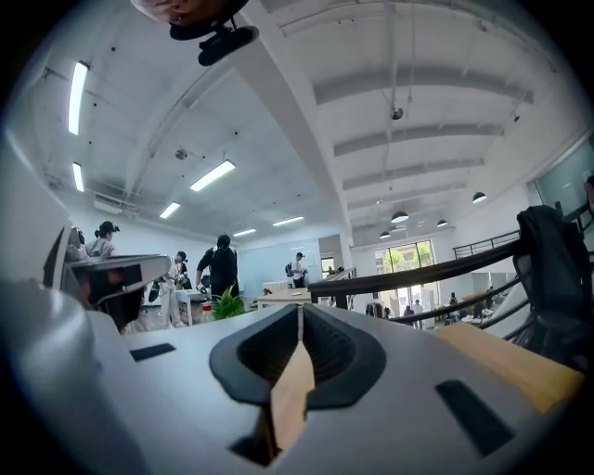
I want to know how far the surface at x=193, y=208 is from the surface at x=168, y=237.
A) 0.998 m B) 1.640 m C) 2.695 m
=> B
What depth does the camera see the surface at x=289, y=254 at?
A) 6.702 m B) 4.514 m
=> A
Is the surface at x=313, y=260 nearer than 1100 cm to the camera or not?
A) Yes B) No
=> A
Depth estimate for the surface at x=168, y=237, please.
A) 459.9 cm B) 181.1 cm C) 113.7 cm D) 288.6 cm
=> A
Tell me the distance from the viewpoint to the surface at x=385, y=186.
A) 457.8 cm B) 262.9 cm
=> A
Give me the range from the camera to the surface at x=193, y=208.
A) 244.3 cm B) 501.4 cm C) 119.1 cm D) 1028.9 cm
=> B
